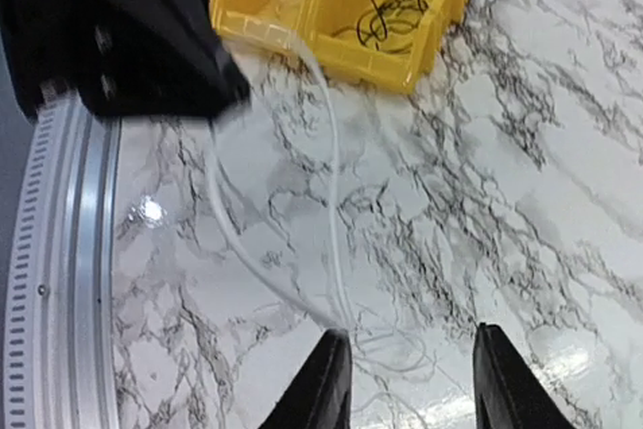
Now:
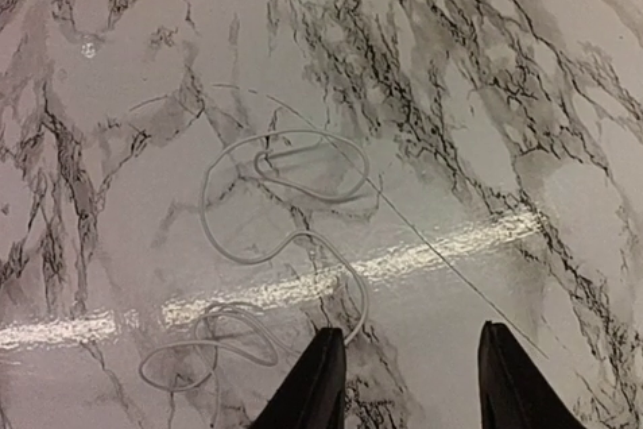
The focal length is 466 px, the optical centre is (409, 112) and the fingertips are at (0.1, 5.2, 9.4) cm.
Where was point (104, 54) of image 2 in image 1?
[226, 268]
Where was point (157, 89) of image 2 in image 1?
[271, 297]
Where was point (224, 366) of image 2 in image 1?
out of view
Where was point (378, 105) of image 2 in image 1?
[430, 305]
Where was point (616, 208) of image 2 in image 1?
[604, 358]
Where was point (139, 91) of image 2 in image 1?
[258, 297]
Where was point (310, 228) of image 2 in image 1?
[388, 389]
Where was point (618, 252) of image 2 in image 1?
[607, 389]
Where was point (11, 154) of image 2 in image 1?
[155, 336]
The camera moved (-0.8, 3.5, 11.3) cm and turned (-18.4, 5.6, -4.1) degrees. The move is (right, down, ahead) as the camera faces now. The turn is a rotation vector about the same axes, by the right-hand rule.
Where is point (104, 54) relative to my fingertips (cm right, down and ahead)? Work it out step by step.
In image 1: (226, 268)
Lens distortion: too large to triangulate
Depth ~ 22.2 cm
Right of the camera ~ -17.2 cm
Down from the camera ~ -3.2 cm
Offset = (right, down, depth) - fingertips = (-17.2, -3.2, 22.2) - (0.1, 5.2, 9.4) = (-17.3, -8.4, 12.8) cm
Would closing now pinch that exact spot? no
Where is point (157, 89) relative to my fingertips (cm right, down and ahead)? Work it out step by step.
In image 1: (271, 297)
Lens distortion: too large to triangulate
Depth ~ 21.9 cm
Right of the camera ~ -13.2 cm
Down from the camera ~ -1.2 cm
Offset = (right, down, depth) - fingertips = (-13.2, -1.2, 21.9) - (0.1, 5.2, 9.4) = (-13.3, -6.4, 12.5) cm
Would closing now pinch that exact spot? no
